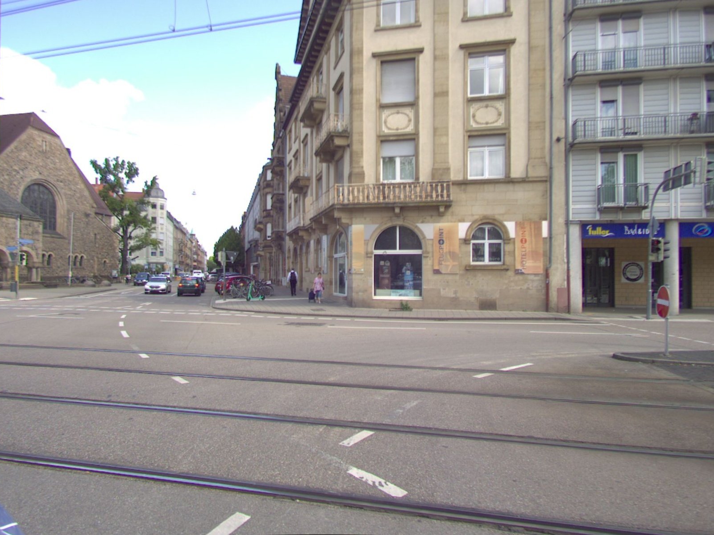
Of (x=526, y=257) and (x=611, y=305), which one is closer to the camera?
(x=526, y=257)

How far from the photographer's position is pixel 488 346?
11.0 meters

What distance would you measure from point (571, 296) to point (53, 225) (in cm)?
5868

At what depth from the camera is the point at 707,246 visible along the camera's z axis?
2267cm

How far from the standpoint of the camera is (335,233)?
23.6m

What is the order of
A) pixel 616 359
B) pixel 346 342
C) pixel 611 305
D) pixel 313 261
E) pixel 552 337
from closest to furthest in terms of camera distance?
pixel 616 359 → pixel 346 342 → pixel 552 337 → pixel 611 305 → pixel 313 261

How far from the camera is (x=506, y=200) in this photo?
1987 cm

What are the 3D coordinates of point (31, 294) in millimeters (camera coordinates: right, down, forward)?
(-30433, 2469, 39488)

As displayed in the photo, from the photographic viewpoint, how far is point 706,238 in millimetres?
19376

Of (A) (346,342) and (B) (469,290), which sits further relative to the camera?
(B) (469,290)

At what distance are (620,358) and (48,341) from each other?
13.1 m

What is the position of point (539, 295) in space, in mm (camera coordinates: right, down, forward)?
(7755, 1159, 19646)

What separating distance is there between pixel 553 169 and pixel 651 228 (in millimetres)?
4304

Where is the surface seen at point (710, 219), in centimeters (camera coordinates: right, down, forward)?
(1434, -191, 1923)

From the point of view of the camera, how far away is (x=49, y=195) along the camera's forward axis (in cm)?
5289

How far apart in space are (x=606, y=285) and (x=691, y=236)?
23.7 feet

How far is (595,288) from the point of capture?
2688cm

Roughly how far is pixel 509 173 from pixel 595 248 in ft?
23.0

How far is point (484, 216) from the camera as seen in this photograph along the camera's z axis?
19958 millimetres

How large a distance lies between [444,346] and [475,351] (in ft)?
2.68

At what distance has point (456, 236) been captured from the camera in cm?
2010

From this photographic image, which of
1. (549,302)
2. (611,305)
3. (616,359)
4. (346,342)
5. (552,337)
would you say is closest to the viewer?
(616,359)
